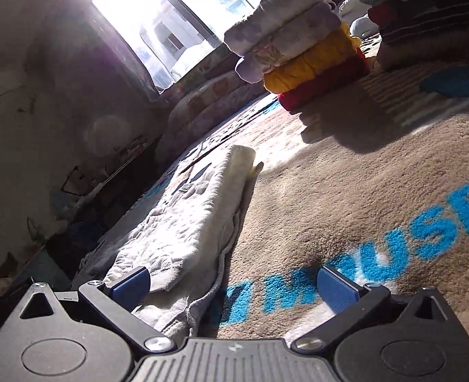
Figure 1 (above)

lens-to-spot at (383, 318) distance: 0.066 m
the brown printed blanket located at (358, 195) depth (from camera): 0.168 m
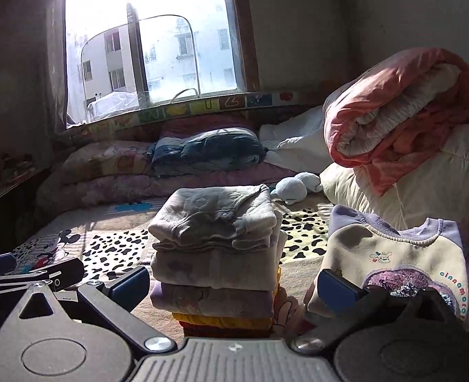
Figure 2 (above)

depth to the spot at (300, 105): 1.570 m
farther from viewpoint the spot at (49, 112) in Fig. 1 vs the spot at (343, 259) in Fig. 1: the spot at (49, 112) in Fig. 1
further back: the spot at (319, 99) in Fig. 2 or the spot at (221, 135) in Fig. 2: the spot at (319, 99) in Fig. 2
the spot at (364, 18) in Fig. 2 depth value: 1.258 m
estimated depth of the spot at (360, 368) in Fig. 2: 0.042 m
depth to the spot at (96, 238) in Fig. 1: 1.460 m
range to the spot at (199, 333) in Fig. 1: 0.162 m
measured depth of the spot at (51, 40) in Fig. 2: 1.198 m
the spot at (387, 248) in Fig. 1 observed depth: 0.117 m
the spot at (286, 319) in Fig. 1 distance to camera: 0.128 m
